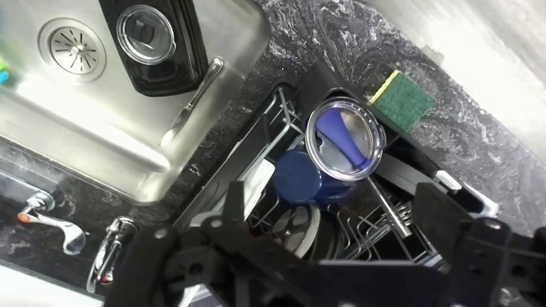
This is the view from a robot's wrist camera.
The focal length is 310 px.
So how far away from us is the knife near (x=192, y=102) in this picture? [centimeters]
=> 60.9 centimeters
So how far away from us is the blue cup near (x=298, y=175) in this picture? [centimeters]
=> 33.9 centimeters
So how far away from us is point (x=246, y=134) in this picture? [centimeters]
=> 42.6 centimeters
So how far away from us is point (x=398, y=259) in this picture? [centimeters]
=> 47.1 centimeters
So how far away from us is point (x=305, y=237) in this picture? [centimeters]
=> 35.1 centimeters
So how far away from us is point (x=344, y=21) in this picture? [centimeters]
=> 42.6 centimeters
